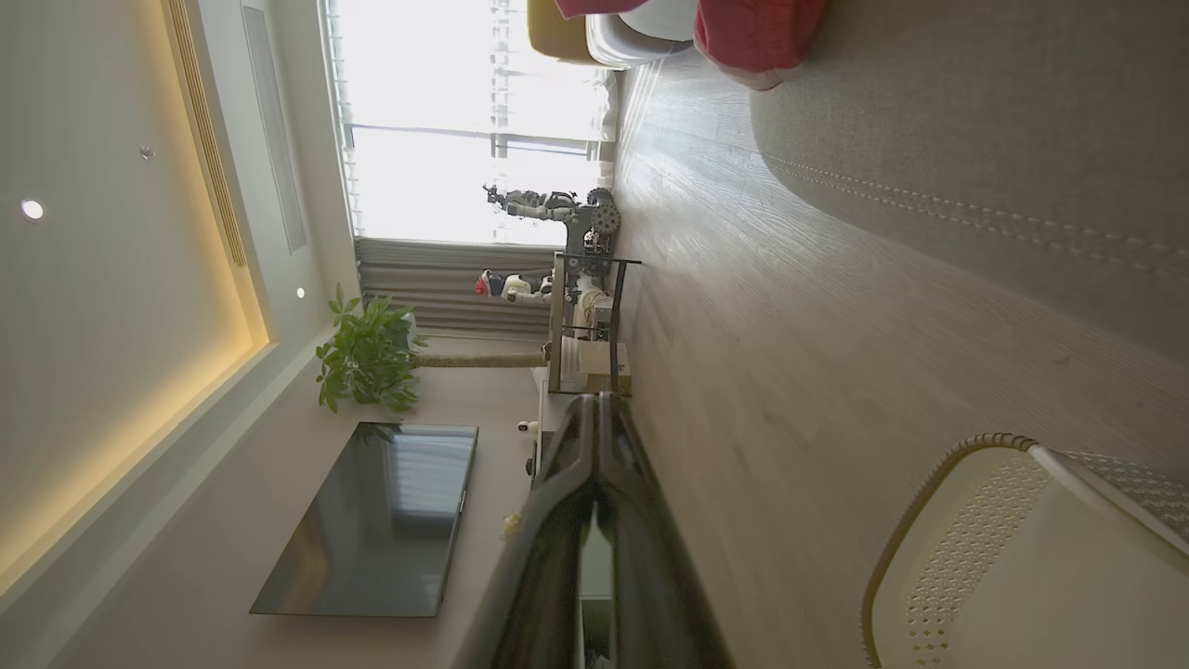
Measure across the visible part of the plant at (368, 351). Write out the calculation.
Real span ≈ 80.2 cm
Opposite edges: (364, 404), (373, 296)
Span in the image = sqrt((373 - 364)^2 + (404 - 296)^2) = 108 px
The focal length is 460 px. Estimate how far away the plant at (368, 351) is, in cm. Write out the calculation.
Depth = focal length * real span / span in the image = 460 * 80.2 / 108 = 341.6 cm
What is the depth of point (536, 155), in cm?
391.6
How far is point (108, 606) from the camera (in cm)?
204.2
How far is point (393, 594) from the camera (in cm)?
203.9
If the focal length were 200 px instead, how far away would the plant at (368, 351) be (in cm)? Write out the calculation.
Depth = focal length * real span / span in the image = 200 * 80.2 / 108 = 148.5 cm
